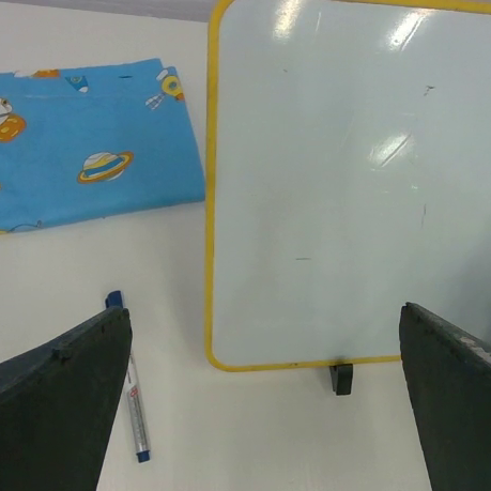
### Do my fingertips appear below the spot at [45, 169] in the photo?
Yes.

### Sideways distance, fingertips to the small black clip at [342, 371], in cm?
Right by 6.4 centimetres.

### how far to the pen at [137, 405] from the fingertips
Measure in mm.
265 millimetres.

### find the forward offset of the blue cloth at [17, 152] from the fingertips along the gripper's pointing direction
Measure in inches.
10.8 inches.

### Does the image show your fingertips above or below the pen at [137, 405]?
Above.

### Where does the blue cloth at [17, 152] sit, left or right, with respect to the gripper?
Left.

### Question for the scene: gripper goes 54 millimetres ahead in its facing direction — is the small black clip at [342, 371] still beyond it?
Yes.

